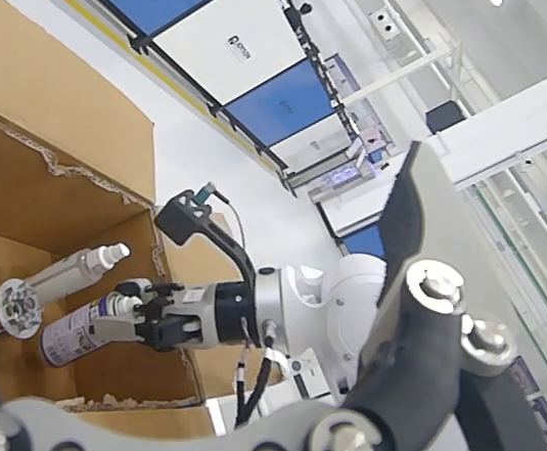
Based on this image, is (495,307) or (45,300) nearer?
(495,307)

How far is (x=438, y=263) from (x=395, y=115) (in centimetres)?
700.1

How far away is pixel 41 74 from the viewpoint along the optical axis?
17.26 inches

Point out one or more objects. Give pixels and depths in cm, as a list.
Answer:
- box (46, 94): 44.2 cm
- can (79, 332): 49.0 cm

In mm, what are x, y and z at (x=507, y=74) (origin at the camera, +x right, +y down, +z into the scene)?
(2832, -1845, 6302)

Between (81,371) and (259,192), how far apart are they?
4.16 m

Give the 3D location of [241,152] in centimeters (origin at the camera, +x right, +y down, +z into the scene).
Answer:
(-28.8, -69.5, 476.3)

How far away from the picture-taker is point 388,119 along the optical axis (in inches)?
266.52

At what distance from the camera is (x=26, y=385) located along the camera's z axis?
1.659 ft

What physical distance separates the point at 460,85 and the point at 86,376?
6857 millimetres

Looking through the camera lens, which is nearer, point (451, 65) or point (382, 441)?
point (382, 441)

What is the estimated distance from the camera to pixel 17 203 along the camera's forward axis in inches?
19.49

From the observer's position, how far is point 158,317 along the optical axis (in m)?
0.45

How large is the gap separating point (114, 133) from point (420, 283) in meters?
0.52

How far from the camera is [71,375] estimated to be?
576 millimetres

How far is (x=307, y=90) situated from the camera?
14.792 feet

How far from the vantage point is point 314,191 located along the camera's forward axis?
6.27 m

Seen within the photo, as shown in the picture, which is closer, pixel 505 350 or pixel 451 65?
pixel 505 350
